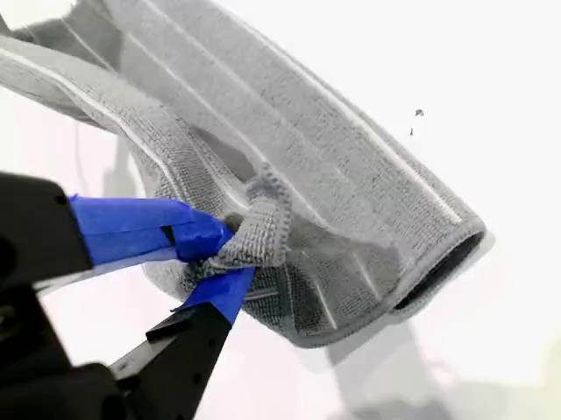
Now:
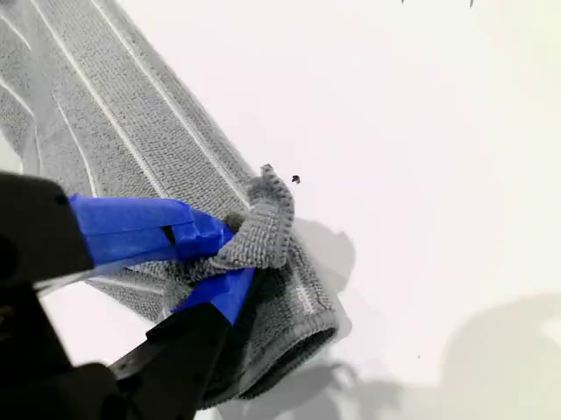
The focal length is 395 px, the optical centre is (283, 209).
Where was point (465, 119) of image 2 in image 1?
out of view
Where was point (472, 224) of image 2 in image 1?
out of view
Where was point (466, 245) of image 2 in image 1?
out of view
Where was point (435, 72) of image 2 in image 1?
out of view
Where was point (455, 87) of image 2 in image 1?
out of view
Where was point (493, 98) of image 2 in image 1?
out of view
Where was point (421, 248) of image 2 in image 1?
out of view
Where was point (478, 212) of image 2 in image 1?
out of view
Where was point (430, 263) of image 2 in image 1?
out of view
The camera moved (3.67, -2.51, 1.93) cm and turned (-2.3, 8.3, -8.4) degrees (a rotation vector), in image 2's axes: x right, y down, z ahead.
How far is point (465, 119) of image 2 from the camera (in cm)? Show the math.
Match in image 1: out of view, so can't triangulate
Depth ≈ 13.5 cm
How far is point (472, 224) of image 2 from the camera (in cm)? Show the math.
Match in image 1: out of view, so can't triangulate
Depth ≈ 13.4 cm
